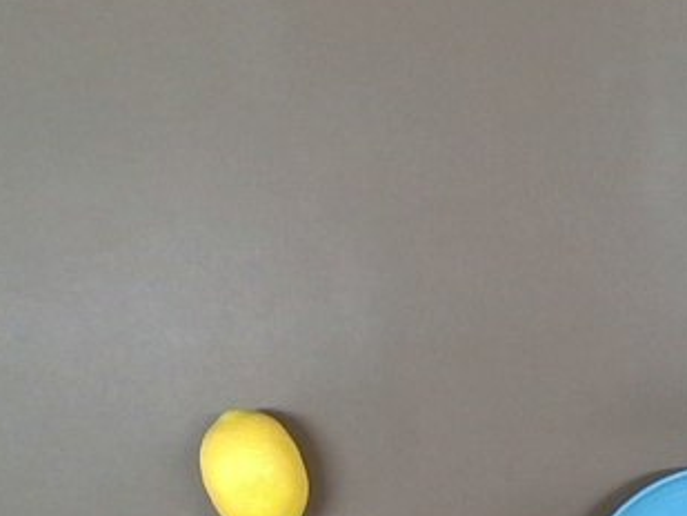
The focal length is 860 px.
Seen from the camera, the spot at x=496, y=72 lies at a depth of 59.8 cm.
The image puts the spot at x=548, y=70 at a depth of 59.3 cm.
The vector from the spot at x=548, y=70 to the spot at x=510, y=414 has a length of 23.5 cm.
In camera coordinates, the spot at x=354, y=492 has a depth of 57.9 cm.
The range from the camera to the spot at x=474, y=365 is 57.7 cm.
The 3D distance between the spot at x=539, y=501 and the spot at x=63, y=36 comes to 46.1 cm.
